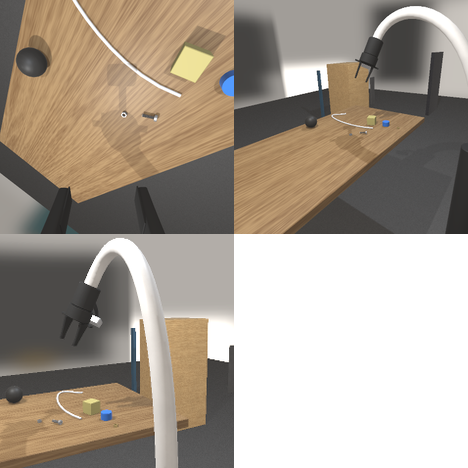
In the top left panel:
Of point (133, 158) and the nut near (123, 115), the more distant from the viewpoint is point (133, 158).
From where the picture was taken, the cube near (191, 62) is about 232 mm away.
The estimated depth of the ball near (31, 62) from the camera is 318 mm.
From where the picture was taken, the bolt near (150, 117) is about 346 mm away.
Point (189, 142) sits 360 mm from the camera.
